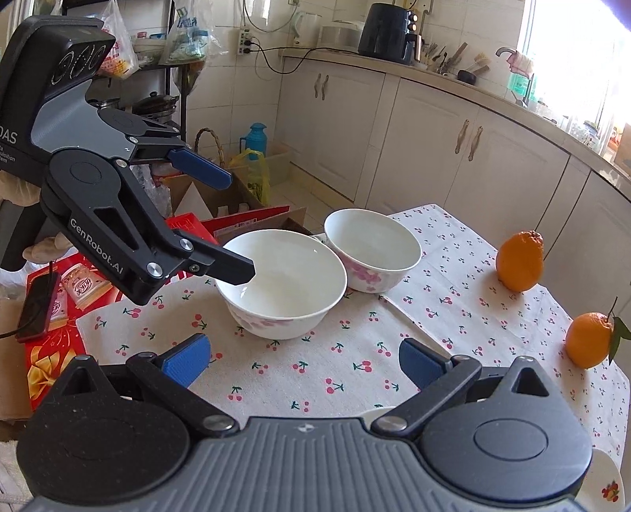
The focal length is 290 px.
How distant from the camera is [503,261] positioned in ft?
1.19

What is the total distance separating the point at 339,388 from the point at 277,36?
1832mm

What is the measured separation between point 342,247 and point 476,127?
0.90 m

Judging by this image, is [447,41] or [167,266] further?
[447,41]

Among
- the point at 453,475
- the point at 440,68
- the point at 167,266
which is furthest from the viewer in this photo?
the point at 440,68

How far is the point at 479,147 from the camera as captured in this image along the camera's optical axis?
33.85 inches

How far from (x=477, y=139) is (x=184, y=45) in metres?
1.14

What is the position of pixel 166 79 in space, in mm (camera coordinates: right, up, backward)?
(-716, 982, -1144)

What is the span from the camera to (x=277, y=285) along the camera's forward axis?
0.29m

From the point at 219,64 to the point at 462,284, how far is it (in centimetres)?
162.8

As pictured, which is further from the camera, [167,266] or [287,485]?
[167,266]

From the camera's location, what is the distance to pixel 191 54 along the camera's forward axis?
82.2 centimetres

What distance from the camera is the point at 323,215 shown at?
1.54 metres

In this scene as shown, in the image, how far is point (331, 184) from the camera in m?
1.56

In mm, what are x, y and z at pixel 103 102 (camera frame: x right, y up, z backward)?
(-825, 686, -832)

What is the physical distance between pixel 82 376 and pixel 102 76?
1.22 m

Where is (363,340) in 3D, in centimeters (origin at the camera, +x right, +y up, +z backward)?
(5.4, -6.6, -26.8)

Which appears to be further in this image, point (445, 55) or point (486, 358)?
point (445, 55)

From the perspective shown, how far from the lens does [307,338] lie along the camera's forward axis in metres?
0.26

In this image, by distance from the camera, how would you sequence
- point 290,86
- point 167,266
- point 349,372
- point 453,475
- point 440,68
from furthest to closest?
point 290,86
point 440,68
point 349,372
point 167,266
point 453,475

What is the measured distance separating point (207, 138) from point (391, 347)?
5.207 feet

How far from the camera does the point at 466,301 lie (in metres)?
0.33

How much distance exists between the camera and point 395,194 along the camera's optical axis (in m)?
1.25
